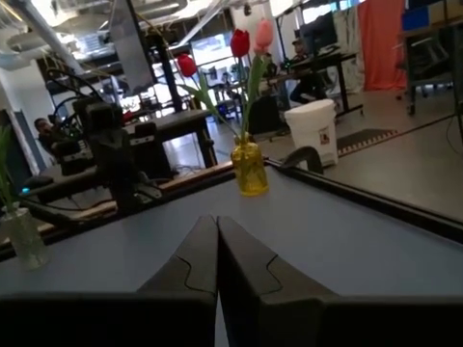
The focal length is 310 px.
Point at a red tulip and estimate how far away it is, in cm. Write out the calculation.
Position in the image: (240, 41)
Edge pixels: (240, 30), (240, 57)
Apparent span = 57 − 30 = 27 px
Real span ≈ 4.3 cm
Depth = focal length × real span ÷ apparent span = 310 × 4.3 ÷ 27 = 49.4 cm
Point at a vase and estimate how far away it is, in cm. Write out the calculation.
Position in the image: (247, 158)
Edge pixels: (233, 168), (263, 161)
Apparent span = √((263 − 233)² + (168 − 161)²) = 31 px
Real span ≈ 6.4 cm
Depth = focal length × real span ÷ apparent span = 310 × 6.4 ÷ 31 = 64.0 cm
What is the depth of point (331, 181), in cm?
57.7
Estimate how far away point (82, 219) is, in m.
0.77
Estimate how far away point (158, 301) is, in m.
0.04
